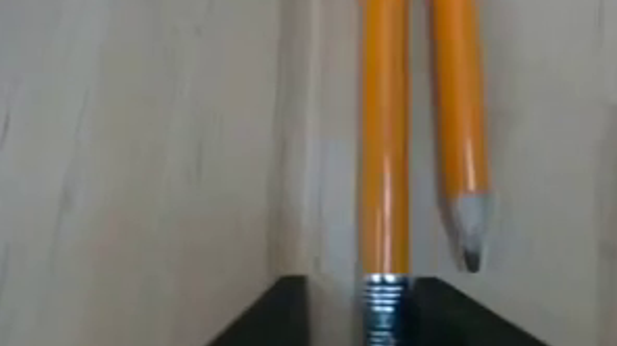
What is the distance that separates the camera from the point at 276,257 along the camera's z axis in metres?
0.110

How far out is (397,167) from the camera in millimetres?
109

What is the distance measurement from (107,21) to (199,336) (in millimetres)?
54

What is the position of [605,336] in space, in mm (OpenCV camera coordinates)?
(50, 28, 114)

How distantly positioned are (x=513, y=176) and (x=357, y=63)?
0.109ft

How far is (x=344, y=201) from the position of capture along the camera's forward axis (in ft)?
0.369

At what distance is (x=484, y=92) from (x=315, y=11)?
33 millimetres

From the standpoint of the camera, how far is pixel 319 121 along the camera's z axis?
11.5 centimetres

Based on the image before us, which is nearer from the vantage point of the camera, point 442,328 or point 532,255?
point 442,328

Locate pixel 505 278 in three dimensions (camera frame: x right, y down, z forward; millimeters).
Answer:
(33, 18, 113)

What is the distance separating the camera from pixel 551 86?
0.396 ft

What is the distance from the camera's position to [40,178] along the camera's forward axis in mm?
108

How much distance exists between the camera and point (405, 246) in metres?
0.108

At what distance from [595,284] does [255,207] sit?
0.059 metres

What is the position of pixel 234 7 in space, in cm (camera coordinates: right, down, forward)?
(-1.3, -2.8, 11.6)

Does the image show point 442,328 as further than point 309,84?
No

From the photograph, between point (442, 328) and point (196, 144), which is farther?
point (196, 144)

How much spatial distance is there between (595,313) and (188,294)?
0.068m

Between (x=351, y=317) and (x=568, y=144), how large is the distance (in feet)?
0.161

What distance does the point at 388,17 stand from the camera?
11.3 cm

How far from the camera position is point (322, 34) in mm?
117
